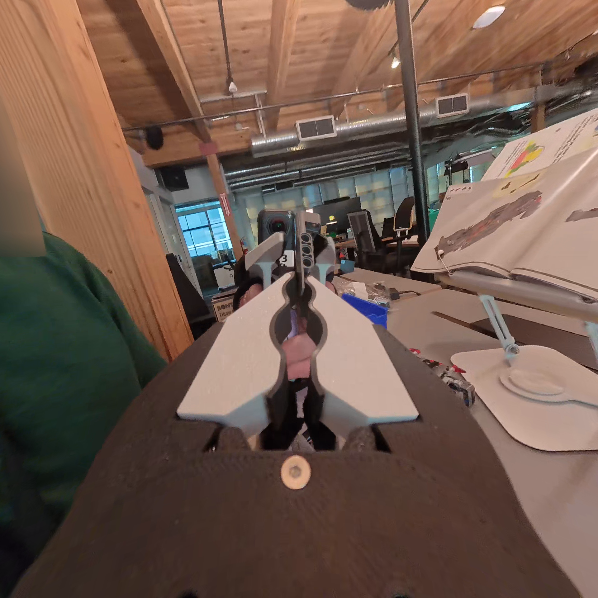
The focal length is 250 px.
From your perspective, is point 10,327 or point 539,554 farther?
point 10,327

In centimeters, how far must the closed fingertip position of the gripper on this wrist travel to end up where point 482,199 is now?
48.3

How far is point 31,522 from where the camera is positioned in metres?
0.18

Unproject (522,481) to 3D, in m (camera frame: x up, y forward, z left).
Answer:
(-0.190, 0.262, -0.234)

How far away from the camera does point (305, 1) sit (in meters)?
2.76

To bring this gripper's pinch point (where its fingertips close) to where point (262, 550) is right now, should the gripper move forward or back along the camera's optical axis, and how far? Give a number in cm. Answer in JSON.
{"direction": "back", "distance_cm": 11.2}

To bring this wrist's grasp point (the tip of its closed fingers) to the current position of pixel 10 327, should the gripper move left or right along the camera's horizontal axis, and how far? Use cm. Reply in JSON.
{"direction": "left", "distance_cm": 24.2}

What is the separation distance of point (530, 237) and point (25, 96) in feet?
3.10

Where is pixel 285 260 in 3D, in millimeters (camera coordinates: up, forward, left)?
(42, 273, 15)

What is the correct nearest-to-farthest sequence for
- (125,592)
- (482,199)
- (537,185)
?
(125,592) → (537,185) → (482,199)

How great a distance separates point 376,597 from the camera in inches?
1.43

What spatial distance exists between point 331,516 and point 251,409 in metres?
0.03

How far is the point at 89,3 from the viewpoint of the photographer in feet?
7.46

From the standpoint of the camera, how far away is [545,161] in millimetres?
394

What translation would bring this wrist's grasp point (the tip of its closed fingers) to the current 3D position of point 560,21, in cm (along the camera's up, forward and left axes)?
(440.1, 383.7, -416.3)

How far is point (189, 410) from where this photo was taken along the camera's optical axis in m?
0.06

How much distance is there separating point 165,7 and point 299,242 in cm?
389.8

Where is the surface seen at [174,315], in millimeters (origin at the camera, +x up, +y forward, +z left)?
(-47, 728, 362)

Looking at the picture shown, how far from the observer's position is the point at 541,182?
35.5 cm

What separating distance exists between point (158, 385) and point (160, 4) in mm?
3794

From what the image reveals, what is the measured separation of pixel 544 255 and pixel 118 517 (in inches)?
15.65

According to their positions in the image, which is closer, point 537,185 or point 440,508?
point 440,508

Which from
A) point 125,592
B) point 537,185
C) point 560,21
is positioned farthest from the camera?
point 560,21

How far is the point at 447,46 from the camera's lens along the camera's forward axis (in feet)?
11.76

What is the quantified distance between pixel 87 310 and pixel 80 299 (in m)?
0.01

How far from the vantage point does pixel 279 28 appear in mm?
2692

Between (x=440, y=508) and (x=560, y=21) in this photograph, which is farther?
(x=560, y=21)
